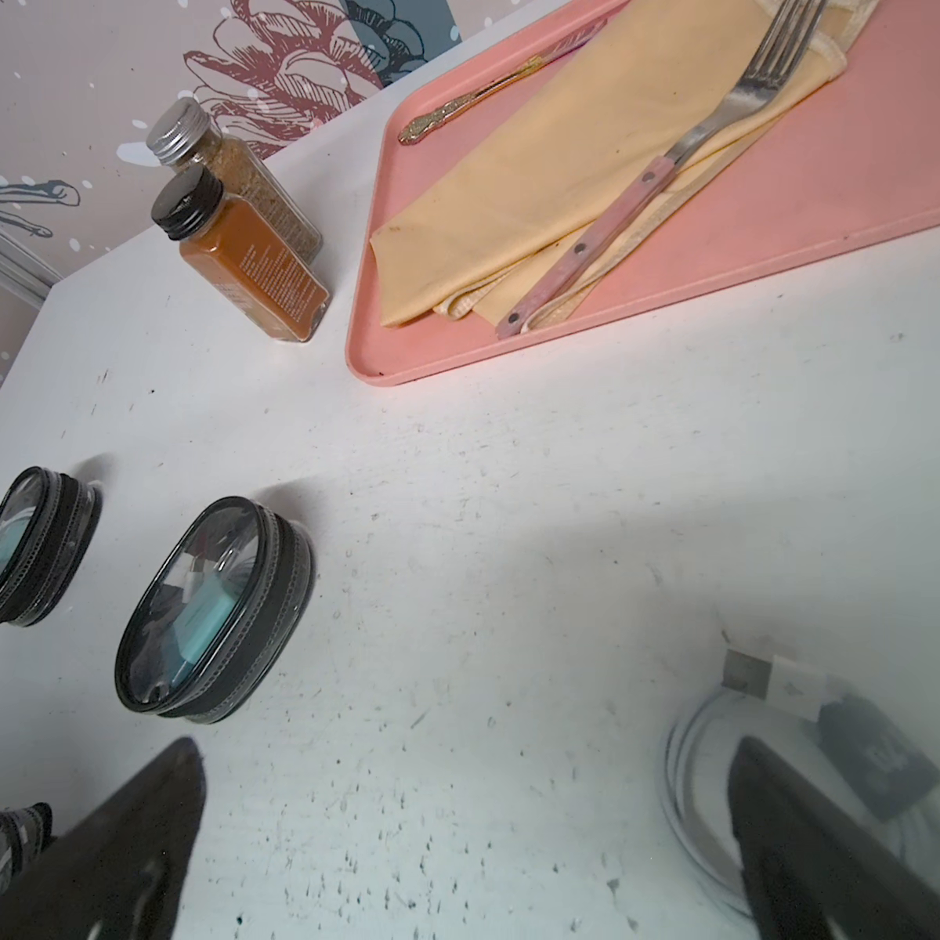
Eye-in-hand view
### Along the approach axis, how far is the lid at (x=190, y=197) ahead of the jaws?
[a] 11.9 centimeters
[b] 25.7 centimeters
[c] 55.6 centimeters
[b]

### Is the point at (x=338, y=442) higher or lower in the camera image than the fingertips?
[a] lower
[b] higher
[b]

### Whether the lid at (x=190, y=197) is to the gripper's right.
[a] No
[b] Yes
[a]

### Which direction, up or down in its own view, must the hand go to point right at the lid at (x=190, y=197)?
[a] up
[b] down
[a]

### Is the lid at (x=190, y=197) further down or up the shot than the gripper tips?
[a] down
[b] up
[b]

